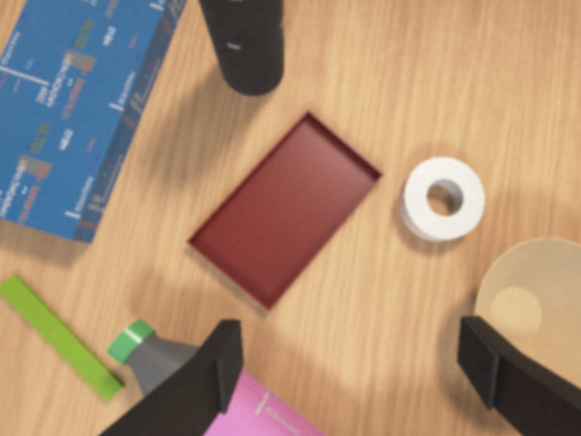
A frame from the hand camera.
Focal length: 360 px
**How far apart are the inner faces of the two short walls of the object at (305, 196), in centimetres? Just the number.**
14.2

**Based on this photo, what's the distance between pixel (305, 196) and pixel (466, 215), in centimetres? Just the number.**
13.3

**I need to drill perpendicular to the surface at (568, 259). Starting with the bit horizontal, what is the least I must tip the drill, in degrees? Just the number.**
38

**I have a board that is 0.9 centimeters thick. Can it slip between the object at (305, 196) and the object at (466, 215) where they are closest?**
Yes.

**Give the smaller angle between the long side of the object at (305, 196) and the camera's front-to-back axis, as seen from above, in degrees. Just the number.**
38

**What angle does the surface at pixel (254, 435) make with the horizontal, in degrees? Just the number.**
22

